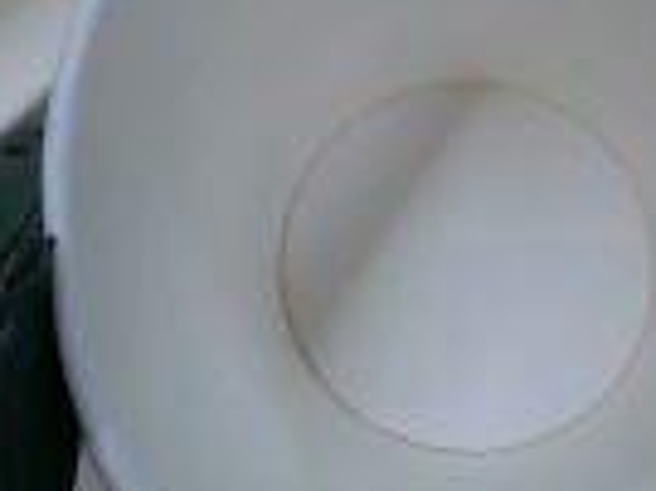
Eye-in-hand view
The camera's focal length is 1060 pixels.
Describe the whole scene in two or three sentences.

A pale, rounded object fills most of this blurry close-up, with a thin brownish ring on it and a soft diagonal shadow inside the ring. Something very dark is partly visible along the left edge. A lighter patch shows in the upper left corner.

Camera distance of the white paper cup at (483,250), in centimetres? Roughly is fine.

14

the point at (206,46) or the point at (468,153) nearer to camera

point at (206,46)

distance from camera to the point at (420,162), in centimetres? Roughly is fine.

14

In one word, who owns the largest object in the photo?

Unknown

How far away does the point at (289,80) sit from the point where this was shot, in centimetres? Roughly is fine.

12

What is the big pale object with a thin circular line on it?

It looks like a round white container, possibly a paper cup, seen end-on.

